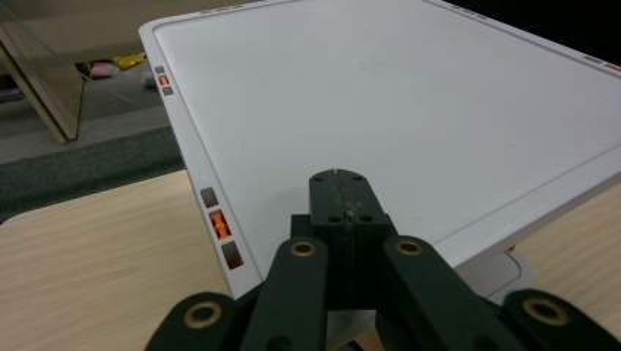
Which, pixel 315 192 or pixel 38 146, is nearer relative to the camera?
pixel 315 192

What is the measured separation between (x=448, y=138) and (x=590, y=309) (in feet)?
0.80

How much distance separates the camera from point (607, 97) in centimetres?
16.6

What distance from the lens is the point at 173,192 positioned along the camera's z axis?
34.9 cm

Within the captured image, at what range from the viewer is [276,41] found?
0.724 feet

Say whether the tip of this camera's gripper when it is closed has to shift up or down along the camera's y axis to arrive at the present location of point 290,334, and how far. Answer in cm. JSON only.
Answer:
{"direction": "down", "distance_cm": 1.7}

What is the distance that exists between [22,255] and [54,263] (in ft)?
0.12

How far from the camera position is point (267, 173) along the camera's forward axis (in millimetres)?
128

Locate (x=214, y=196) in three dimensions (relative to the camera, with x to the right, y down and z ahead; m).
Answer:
(-0.035, 0.007, 0.116)

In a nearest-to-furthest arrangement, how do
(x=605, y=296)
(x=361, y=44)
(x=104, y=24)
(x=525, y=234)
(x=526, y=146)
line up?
(x=525, y=234) → (x=526, y=146) → (x=361, y=44) → (x=605, y=296) → (x=104, y=24)

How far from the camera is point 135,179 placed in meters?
1.24

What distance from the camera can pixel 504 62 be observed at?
0.20 meters

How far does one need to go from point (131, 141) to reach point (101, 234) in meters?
1.27

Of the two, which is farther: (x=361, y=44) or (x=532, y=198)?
(x=361, y=44)

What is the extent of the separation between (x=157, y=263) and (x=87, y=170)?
1256 mm

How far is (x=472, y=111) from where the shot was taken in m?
0.16

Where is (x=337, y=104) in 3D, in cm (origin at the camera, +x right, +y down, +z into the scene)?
(1.4, -3.7, 16.5)

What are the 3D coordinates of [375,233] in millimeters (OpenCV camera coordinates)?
(16, 13, 75)

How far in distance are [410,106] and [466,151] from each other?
0.04 metres

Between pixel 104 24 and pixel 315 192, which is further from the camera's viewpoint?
pixel 104 24

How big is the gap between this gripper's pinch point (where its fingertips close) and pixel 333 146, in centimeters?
3.4

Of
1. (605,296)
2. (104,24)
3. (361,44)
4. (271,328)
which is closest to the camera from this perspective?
(271,328)

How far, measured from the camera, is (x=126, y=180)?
1239 millimetres

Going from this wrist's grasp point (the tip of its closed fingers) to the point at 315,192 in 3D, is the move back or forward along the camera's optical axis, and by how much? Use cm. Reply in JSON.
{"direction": "back", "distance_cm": 2.4}

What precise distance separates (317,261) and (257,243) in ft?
0.14

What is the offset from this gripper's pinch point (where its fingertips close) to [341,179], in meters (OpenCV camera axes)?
(0.000, -0.007, -0.017)

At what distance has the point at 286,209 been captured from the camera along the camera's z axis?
11.1 cm
